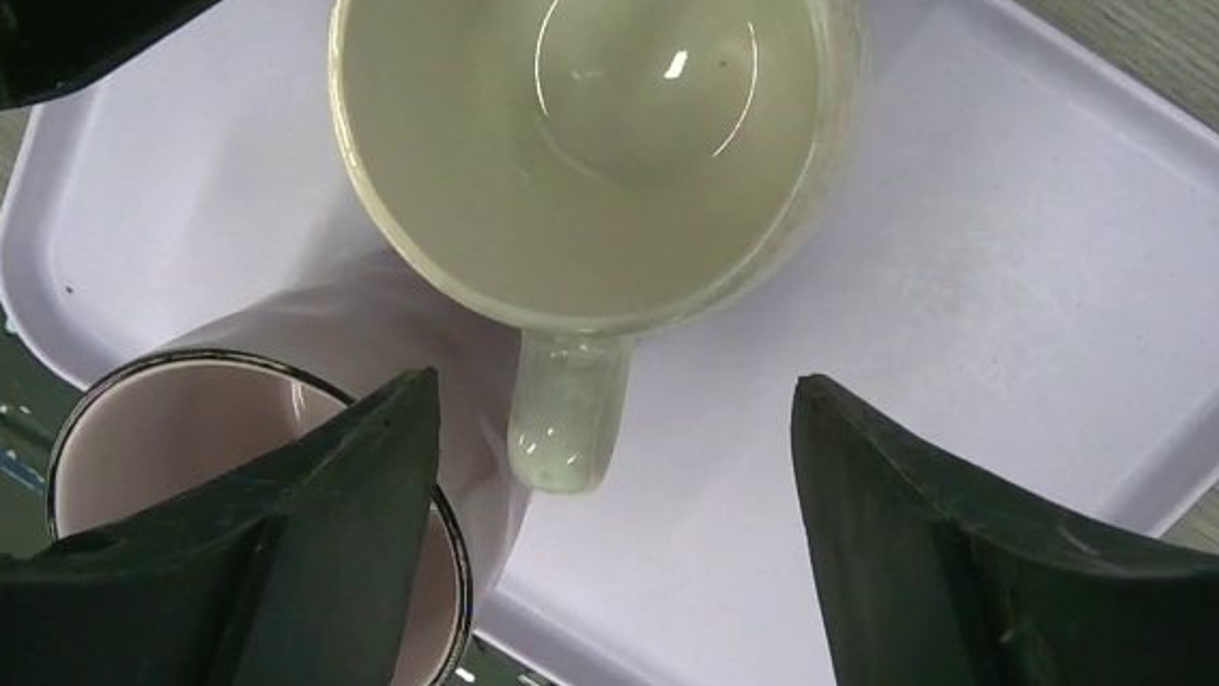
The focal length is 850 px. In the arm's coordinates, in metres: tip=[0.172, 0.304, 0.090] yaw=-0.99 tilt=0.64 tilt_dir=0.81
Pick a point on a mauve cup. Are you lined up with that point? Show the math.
Mauve cup: at (112, 465)
Where the gripper would land if lowered vertically: (615, 382)
Offset right in the picture ~ -0.105 m
Offset up in the picture ~ -0.023 m
Picture right, in the arm's axes = (cos(yaw), sin(yaw)) = (cos(-0.99), sin(-0.99)) = (0.549, -0.836)
Picture up, in the arm's axes = (-sin(yaw), cos(yaw)) = (0.836, 0.549)
Move = offset right * picture right + offset up * picture up = -0.105 * (0.549, -0.836) + (-0.023) * (0.836, 0.549) = (-0.077, 0.075) m
Target = tip + move = (0.172, 0.304) + (-0.077, 0.075) = (0.095, 0.379) m
Distance to move = sqrt((-0.077)**2 + 0.075**2) = 0.107 m
Lined up (within 0.02 m)? 0.107 >= 0.02, so no
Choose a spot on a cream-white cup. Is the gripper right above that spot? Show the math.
Cream-white cup: at (596, 24)
Where the gripper would land if lowered vertically: (615, 382)
Offset right in the picture ~ -0.015 m
Offset up in the picture ~ 0.065 m
Picture right, in the arm's axes = (cos(yaw), sin(yaw)) = (cos(-0.99), sin(-0.99)) = (0.549, -0.836)
Picture up, in the arm's axes = (-sin(yaw), cos(yaw)) = (0.836, 0.549)
Move = offset right * picture right + offset up * picture up = -0.015 * (0.549, -0.836) + 0.065 * (0.836, 0.549) = (0.046, 0.048) m
Target = tip + move = (0.172, 0.304) + (0.046, 0.048) = (0.218, 0.352) m
Distance to move = sqrt(0.046**2 + 0.048**2) = 0.066 m
Lined up (within 0.02 m)? 0.066 >= 0.02, so no
